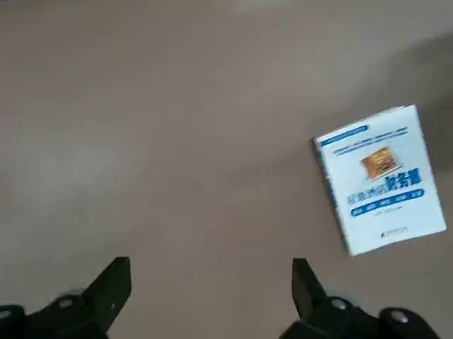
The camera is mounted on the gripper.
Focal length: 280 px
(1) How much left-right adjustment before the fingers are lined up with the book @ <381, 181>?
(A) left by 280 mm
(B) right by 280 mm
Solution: (B) right by 280 mm
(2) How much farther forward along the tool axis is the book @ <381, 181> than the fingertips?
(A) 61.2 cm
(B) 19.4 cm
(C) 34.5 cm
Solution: (C) 34.5 cm
